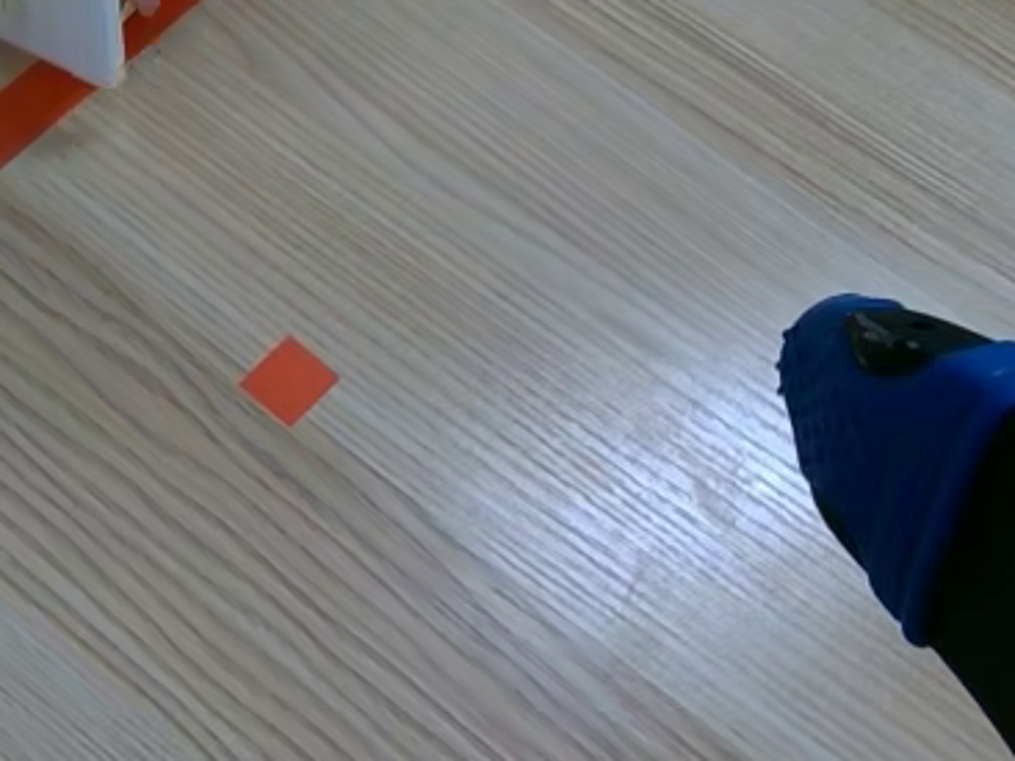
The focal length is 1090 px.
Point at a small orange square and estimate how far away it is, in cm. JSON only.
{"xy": [289, 380], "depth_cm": 29.9}
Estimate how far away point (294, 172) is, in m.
0.327
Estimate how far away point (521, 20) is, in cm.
36.4
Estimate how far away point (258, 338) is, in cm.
30.3
